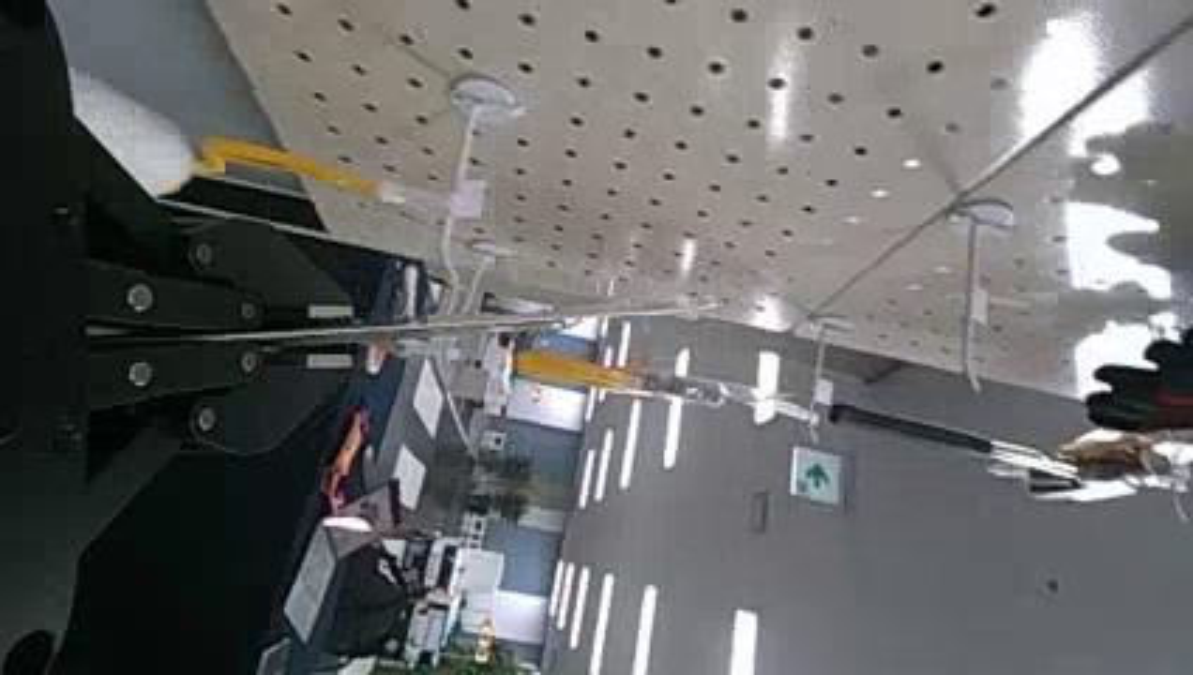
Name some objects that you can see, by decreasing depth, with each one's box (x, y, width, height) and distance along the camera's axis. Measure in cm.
green plant: [478, 453, 57, 31], 870.3 cm
green plant: [492, 489, 37, 34], 861.1 cm
white pegboard hook: [459, 239, 56, 76], 48.2 cm
white paper: [971, 287, 19, 39], 33.8 cm
white pegboard hook: [951, 200, 65, 191], 33.7 cm
white pegboard: [211, 0, 982, 394], 32.8 cm
white pegboard hook: [439, 76, 87, 239], 31.9 cm
white paper: [450, 180, 37, 39], 29.3 cm
white paint roller: [70, 68, 124, 129], 28.7 cm

